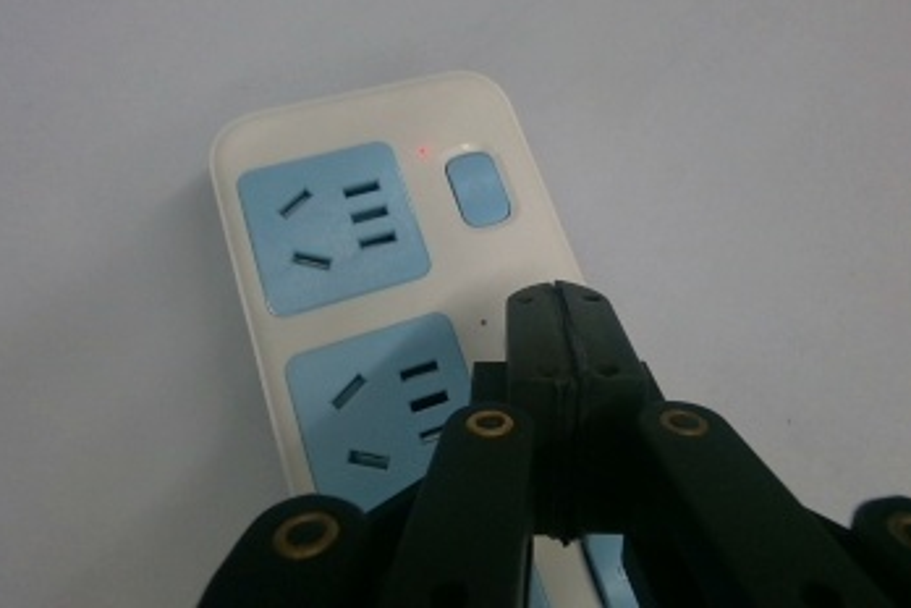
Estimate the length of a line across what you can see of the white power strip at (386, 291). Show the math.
Real span ≈ 7.0 cm
Edge pixels: (250, 325), (566, 248)
Apparent span = sqrt((566 - 250)^2 + (325 - 248)^2) = 325 px
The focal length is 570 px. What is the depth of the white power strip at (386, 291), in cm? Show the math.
Distance from the camera = focal length * real span / apparent span = 570 * 7.0 / 325 = 12.3 cm
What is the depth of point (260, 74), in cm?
16.1
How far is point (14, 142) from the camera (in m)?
0.146
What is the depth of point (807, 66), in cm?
19.2
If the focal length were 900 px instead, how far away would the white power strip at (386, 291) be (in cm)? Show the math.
Distance from the camera = focal length * real span / apparent span = 900 * 7.0 / 325 = 19.4 cm
